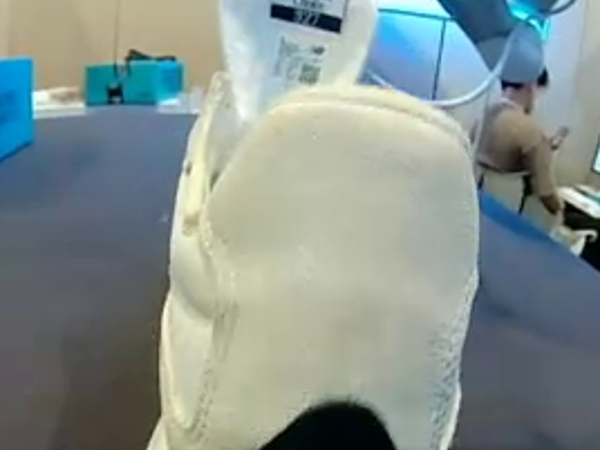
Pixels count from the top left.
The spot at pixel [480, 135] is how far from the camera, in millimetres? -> 1915 millimetres
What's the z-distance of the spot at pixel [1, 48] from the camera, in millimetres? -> 2196 millimetres
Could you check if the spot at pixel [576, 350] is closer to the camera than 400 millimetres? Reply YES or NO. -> YES
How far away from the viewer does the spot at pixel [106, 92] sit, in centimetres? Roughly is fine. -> 162 centimetres
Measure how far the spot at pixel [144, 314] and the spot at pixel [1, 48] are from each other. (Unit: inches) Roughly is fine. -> 109 inches
